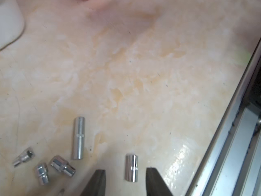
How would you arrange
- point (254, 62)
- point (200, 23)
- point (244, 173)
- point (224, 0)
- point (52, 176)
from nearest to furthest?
point (52, 176) < point (244, 173) < point (254, 62) < point (200, 23) < point (224, 0)

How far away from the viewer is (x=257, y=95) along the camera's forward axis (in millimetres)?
224

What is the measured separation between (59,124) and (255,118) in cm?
28.7

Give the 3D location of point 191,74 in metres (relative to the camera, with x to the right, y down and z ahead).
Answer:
(0.103, -0.038, 0.238)

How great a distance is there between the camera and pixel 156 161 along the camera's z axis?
17.1 centimetres

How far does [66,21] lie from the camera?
24.3cm

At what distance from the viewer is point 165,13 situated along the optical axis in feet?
0.970

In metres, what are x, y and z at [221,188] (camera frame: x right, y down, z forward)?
(0.108, 0.102, 0.170)

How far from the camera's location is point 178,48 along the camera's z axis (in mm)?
258

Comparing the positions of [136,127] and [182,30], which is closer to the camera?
[136,127]

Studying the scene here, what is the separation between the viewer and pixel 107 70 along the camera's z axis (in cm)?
21.5

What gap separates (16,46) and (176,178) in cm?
28.6

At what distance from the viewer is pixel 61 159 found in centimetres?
15.0

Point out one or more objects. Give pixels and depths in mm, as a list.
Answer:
- short socket (131,168): 160 mm

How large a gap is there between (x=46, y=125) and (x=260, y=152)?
28.8 centimetres

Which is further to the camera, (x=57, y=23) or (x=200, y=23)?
(x=200, y=23)

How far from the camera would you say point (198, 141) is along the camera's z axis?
191 mm

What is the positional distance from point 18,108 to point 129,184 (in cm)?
16.3
